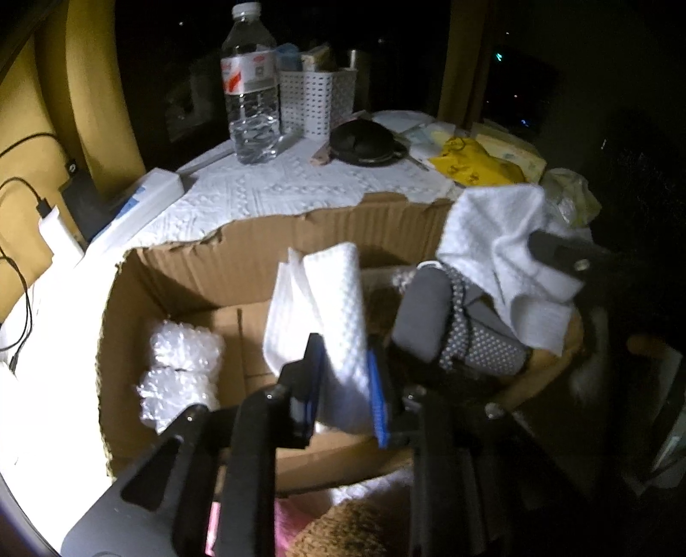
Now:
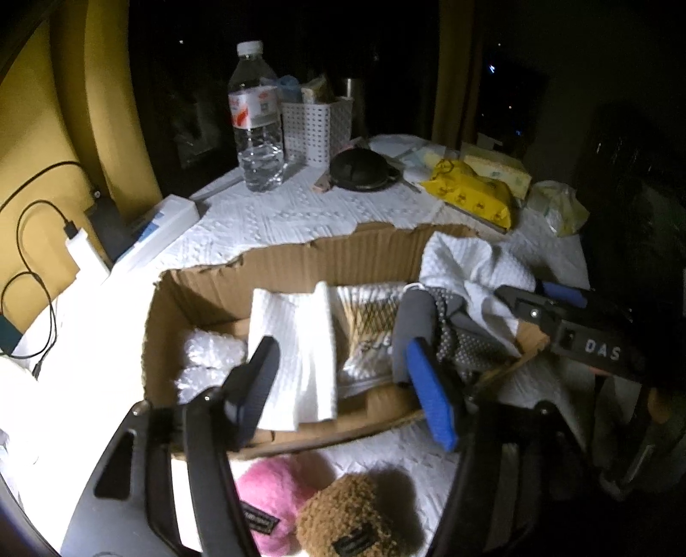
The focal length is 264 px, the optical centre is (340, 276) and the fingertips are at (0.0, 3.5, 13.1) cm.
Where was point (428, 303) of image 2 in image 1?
[443, 286]
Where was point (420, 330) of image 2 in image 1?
[430, 318]
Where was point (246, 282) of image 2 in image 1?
[226, 263]
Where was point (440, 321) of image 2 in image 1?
[456, 310]
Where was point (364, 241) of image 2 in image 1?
[371, 215]
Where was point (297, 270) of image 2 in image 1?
[289, 249]
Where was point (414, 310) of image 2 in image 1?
[426, 293]
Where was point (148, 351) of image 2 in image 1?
[104, 350]
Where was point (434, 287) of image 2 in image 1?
[453, 268]
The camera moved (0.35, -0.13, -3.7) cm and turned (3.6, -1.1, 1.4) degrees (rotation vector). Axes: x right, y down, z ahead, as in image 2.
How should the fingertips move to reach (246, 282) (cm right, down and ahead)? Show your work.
Same point in image 1: (226, 263)
Lens distortion: too large to triangulate
Depth by eye ≈ 18.9 cm
Right of the camera ≈ -7.1 cm
Down from the camera ≈ 0.4 cm
From the fingertips = (right, down, depth) - fingertips = (-7.1, 0.4, 18.9) - (0.0, 3.5, 13.1) = (-7.1, -3.1, 5.8) cm
If I closed now, would that point be between the fingertips? no
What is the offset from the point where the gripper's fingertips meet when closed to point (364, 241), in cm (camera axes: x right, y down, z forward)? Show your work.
Same point in image 1: (371, 215)
Lens distortion: too large to triangulate
Depth by eye ≈ 19.8 cm
Right of the camera = (x - centre x) × depth / focal length = (364 - 340) × 19.8 / 264 = 1.8 cm
Down from the camera = (y - centre y) × depth / focal length = (241 - 276) × 19.8 / 264 = -2.6 cm
From the fingertips = (right, down, depth) - fingertips = (1.8, -2.6, 19.8) - (0.0, 3.5, 13.1) = (1.8, -6.1, 6.7) cm
If I closed now, would that point be between the fingertips? no
